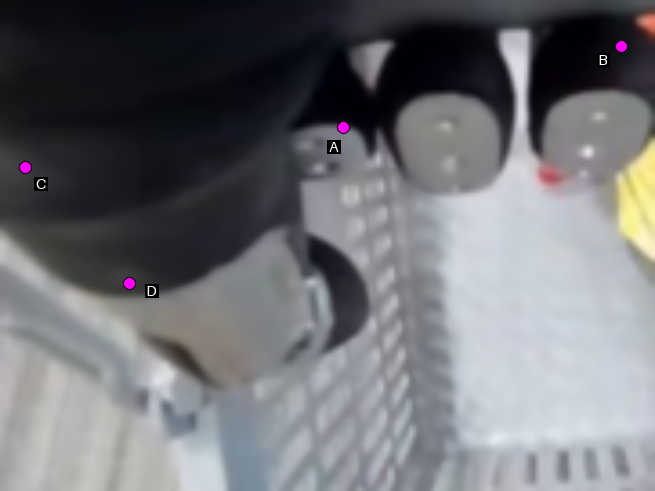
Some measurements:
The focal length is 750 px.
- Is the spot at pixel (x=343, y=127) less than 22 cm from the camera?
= yes
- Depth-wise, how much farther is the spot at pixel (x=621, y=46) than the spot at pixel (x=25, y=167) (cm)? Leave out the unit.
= 2.1
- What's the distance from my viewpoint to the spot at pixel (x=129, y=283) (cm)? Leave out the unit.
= 7.9
